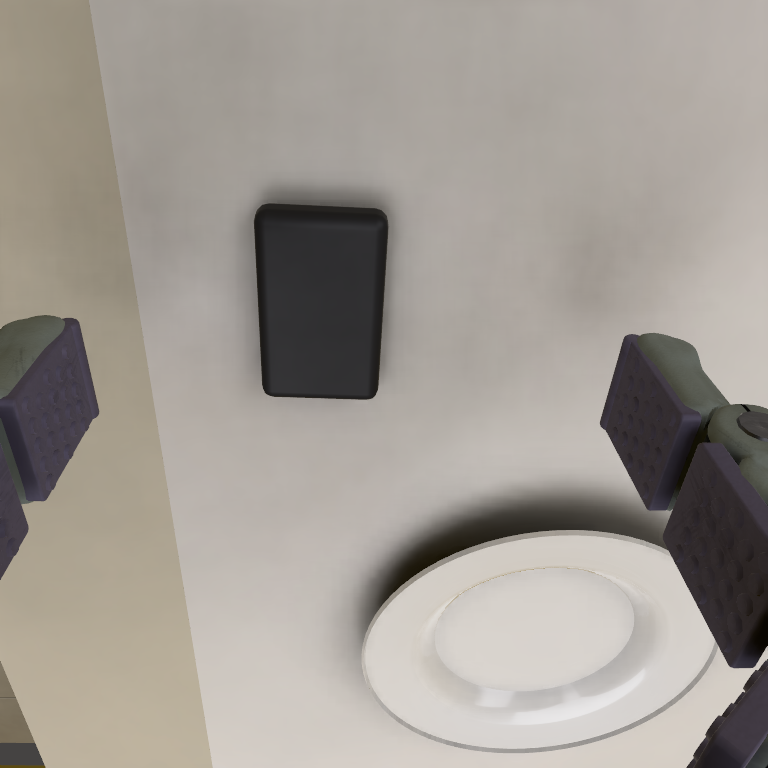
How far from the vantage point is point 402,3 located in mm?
134

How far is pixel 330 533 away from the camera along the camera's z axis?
0.709ft

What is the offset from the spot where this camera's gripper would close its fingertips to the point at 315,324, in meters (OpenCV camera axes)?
(-0.011, -0.012, 0.024)

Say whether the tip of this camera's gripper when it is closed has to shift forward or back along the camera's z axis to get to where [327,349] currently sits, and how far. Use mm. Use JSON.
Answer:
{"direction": "forward", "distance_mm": 28}

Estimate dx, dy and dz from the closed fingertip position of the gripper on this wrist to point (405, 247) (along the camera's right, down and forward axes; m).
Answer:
(0.011, -0.030, 0.023)

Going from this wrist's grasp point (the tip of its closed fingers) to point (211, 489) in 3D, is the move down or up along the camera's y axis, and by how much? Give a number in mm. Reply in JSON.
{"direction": "down", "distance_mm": 34}

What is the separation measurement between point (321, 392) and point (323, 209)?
0.05m

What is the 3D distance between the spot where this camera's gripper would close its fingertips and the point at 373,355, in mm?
30

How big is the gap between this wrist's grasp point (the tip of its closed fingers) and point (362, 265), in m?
0.03

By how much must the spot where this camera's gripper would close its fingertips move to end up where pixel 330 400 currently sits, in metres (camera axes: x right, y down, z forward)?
(-0.009, 0.007, 0.047)

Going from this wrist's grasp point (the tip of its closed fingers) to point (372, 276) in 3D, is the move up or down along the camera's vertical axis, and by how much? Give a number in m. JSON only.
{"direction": "up", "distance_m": 0.022}

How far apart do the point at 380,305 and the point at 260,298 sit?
28mm

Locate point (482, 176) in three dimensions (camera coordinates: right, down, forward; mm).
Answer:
(22, -47, 154)

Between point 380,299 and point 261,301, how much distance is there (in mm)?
28

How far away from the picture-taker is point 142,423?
190 millimetres

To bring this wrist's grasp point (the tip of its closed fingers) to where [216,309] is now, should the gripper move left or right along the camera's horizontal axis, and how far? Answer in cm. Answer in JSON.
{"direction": "left", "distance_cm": 3.6}

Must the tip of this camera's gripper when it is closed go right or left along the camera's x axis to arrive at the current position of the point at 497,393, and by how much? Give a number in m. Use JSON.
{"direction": "right", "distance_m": 0.037}

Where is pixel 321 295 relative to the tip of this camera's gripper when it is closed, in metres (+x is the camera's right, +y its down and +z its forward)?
(-0.009, -0.018, 0.020)

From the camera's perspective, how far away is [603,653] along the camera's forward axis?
0.808 ft

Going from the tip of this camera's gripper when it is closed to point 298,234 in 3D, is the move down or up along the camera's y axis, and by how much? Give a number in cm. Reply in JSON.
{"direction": "up", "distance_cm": 3.0}
